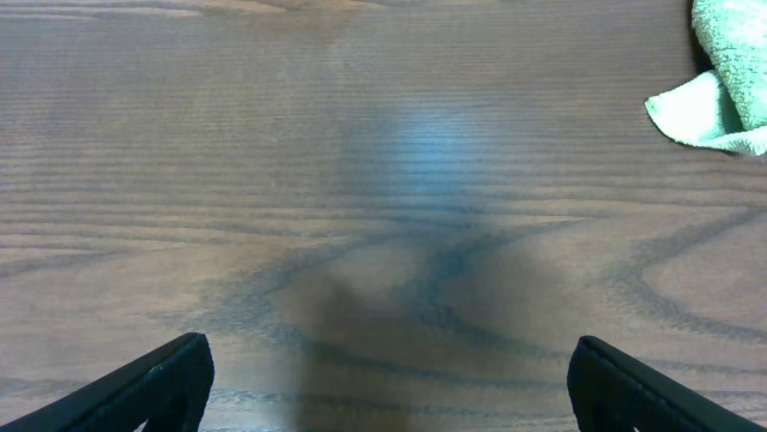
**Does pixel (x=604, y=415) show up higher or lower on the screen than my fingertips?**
Lower

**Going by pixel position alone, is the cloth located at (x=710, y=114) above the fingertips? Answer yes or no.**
Yes

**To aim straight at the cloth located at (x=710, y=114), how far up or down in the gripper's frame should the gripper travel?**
Up: 2.3 centimetres

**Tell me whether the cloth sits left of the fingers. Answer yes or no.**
No

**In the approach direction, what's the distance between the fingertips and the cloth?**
17.8 centimetres

